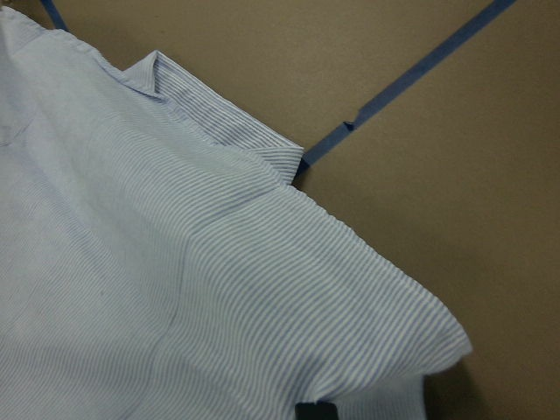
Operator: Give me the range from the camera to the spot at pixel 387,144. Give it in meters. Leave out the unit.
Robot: 0.242
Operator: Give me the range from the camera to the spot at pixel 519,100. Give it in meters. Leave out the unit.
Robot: 0.229
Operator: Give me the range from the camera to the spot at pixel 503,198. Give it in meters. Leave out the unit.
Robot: 0.214
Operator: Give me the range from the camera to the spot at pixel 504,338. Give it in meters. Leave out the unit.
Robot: 0.194
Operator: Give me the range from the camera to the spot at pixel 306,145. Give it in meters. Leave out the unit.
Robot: 0.261
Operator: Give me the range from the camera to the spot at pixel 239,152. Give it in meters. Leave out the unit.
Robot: 0.248
